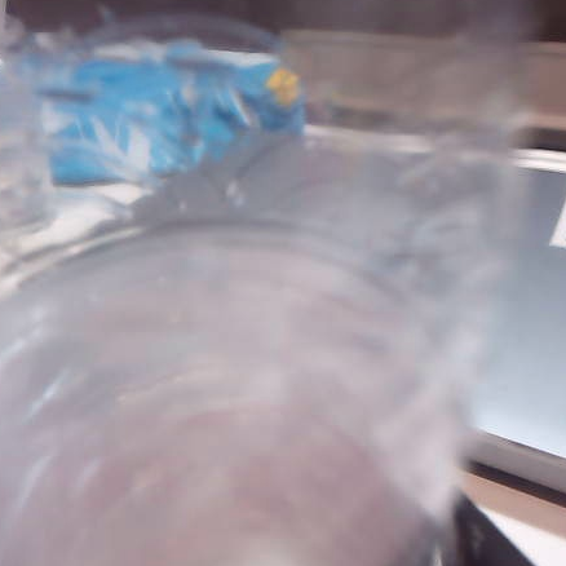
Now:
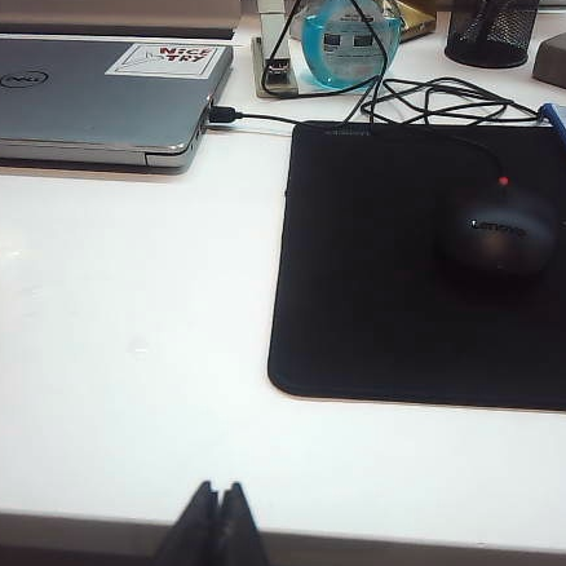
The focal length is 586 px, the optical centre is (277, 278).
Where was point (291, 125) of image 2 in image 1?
out of view
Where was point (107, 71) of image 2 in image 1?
[554, 238]
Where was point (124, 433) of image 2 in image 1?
out of view
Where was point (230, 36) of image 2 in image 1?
out of view
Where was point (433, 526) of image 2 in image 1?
out of view
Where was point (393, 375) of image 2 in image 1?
out of view
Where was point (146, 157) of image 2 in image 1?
out of view
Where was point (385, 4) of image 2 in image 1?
out of view
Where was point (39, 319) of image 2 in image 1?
out of view
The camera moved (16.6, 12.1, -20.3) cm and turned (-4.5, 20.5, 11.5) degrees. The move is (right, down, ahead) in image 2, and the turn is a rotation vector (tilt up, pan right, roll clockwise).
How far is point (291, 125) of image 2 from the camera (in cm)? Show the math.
Same point in image 1: out of view, so can't triangulate
Estimated depth ~ 47.8 cm
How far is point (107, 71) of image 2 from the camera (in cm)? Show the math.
Same point in image 1: (554, 238)
Lens distortion: small
Corrected for the turn = (554, 238) rotated by (4.5, -20.5, -11.5) degrees = (313, 167)
Parallax in x = 313 - 107 = 206 px
Pixels from centre = 313 - 277 = 36 px
Depth = (focal length * move right - pixels from centre * move ahead) / parallax = (586 * 16.6 - 36 * (-20.3)) / 206 = (9727.6 - (-730.8)) / 206 = 10458.4 / 206 = 50.8 cm
